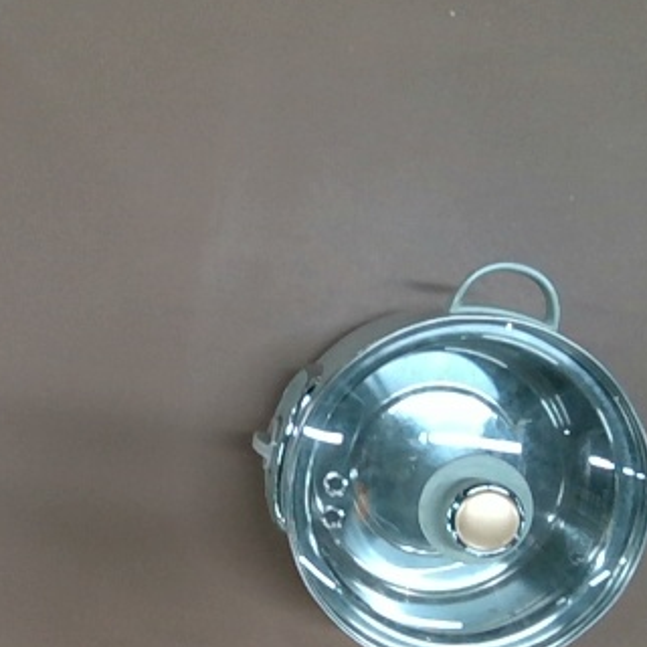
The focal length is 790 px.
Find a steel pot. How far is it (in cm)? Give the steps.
Position in the image: (457, 464)
Edge pixels: (298, 569), (629, 404)
Size in pixels = sqrt((629 - 298)^2 + (569 - 404)^2) = 370 px
Physical size: about 24.2 cm
Depth = focal length * physical size / size in pixels = 790 * 24.2 / 370 = 51.7 cm
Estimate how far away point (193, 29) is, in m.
0.60
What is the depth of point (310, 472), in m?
0.53
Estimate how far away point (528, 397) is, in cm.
58.8
